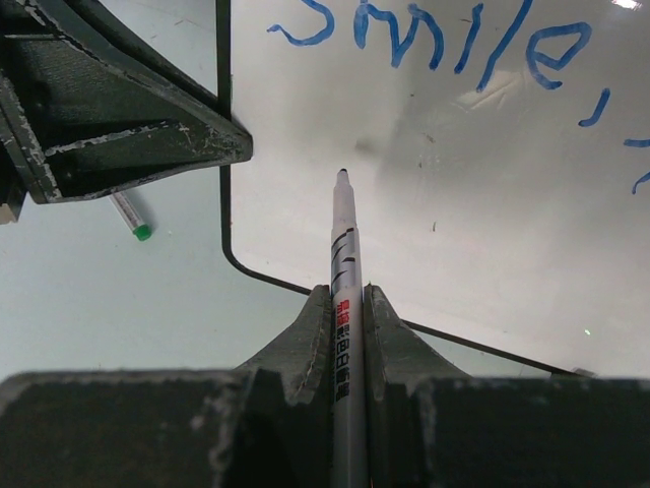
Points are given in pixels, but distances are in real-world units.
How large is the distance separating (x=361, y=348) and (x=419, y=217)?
0.110m

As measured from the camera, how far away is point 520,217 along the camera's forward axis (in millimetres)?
189

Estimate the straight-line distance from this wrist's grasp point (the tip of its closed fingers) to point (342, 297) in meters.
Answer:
0.025

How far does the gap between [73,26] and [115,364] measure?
0.223 meters

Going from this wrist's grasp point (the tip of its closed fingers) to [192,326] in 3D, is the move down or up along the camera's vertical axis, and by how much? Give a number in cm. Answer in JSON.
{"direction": "down", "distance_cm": 3.8}

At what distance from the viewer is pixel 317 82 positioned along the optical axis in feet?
0.571

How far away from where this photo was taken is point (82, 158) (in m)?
0.182

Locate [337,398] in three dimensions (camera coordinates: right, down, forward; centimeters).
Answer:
(0.3, 3.5, 9.8)

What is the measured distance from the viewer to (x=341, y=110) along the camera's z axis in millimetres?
180

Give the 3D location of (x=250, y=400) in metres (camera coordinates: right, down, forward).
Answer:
(-0.007, 0.014, 0.040)

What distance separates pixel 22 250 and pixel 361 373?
29.8cm

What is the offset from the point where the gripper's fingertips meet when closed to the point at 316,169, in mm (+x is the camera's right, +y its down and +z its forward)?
(-13, -53, 56)

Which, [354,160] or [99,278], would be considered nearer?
[354,160]

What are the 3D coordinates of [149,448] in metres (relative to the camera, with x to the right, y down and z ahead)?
(-0.012, 0.015, 0.032)

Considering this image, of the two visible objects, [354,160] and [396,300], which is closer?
[354,160]

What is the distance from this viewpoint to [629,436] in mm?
30

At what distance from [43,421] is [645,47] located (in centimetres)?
17.1

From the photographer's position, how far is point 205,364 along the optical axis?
29.8cm

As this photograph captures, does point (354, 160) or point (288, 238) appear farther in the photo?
point (288, 238)

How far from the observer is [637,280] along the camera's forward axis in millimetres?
193

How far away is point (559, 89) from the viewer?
14.6 centimetres

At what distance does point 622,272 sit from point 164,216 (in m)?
0.272

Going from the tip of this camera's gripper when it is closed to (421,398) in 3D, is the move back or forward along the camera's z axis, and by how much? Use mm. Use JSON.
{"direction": "back", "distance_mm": 109}

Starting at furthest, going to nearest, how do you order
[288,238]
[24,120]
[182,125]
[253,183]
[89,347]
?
[89,347] > [288,238] > [253,183] > [182,125] > [24,120]

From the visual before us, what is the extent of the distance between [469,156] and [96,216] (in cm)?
25.1

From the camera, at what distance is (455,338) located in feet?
0.862

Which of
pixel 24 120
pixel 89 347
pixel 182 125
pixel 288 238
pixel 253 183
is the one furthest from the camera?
pixel 89 347
